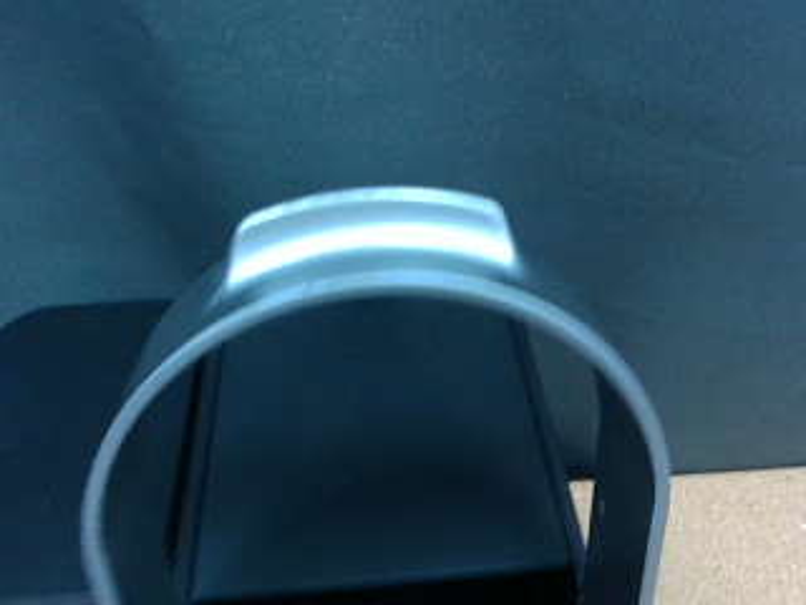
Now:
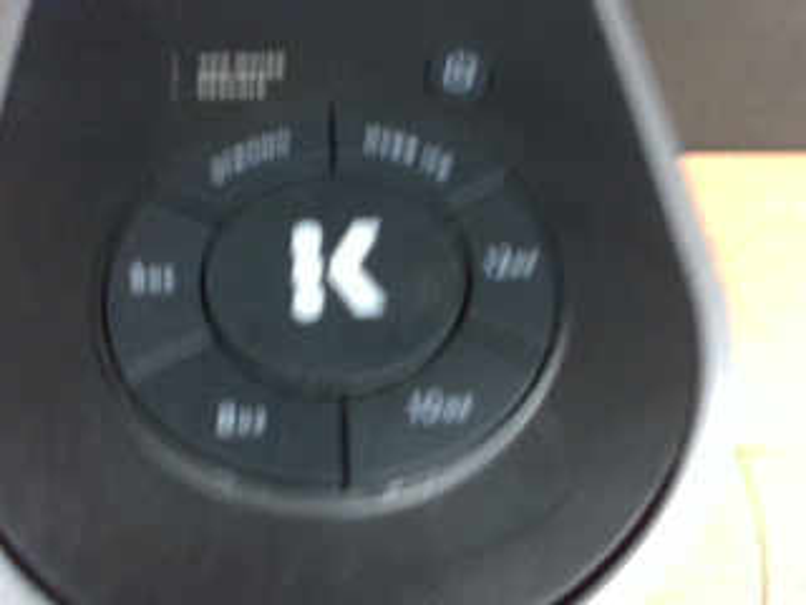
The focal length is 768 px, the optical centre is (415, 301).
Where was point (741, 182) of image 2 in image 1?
[773, 500]
